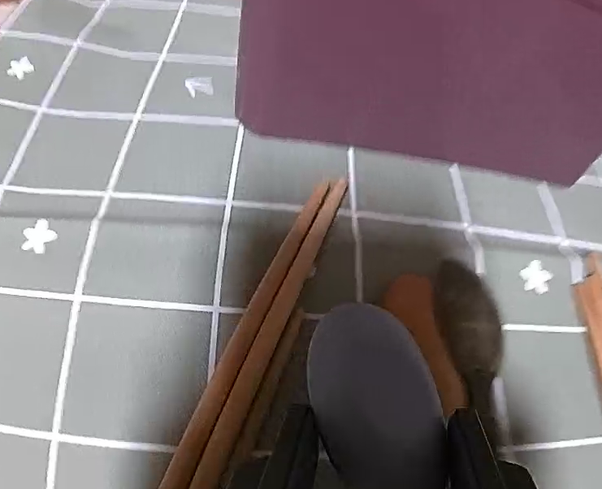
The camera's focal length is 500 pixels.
true distance pixel [423, 283] to pixel [288, 285]: 4.8 cm
range to pixel [423, 283]: 17.5 cm
d(pixel [166, 329], pixel [423, 217]): 11.2 cm
